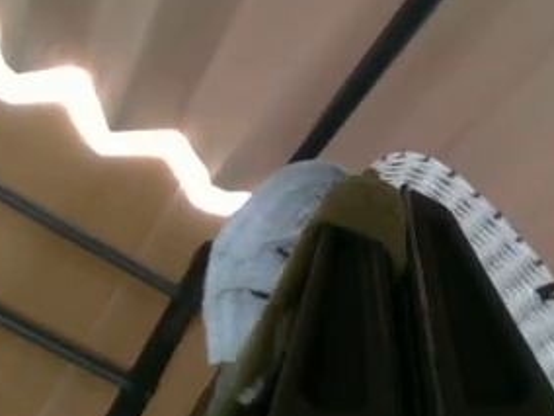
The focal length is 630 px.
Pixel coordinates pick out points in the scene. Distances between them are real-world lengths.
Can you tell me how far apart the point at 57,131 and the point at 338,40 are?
437 millimetres

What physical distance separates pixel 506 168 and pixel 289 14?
1.366ft

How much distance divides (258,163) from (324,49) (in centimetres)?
26.3

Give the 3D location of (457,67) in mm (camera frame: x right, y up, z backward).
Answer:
(252, 194, -874)

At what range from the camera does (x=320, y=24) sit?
877 millimetres

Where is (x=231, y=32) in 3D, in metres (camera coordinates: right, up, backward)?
(-0.060, 0.243, -0.912)

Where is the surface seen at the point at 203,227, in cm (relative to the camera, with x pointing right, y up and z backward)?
(-11.0, -3.2, -100.7)

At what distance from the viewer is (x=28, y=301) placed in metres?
0.84

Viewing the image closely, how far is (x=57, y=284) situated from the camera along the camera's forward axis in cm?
86.8

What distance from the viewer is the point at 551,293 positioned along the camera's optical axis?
2.210ft

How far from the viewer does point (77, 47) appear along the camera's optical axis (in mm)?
999

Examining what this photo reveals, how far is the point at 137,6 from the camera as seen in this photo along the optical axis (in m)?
0.92

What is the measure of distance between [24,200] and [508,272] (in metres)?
0.65

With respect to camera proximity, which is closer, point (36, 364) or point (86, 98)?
point (36, 364)

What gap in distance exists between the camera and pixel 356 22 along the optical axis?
2.820ft

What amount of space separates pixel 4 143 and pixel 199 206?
0.945 ft

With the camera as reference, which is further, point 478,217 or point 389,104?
point 389,104

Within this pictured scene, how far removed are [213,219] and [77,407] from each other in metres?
0.35

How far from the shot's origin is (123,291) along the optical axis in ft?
2.94

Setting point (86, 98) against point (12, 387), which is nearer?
point (12, 387)

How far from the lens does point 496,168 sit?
1.00 m
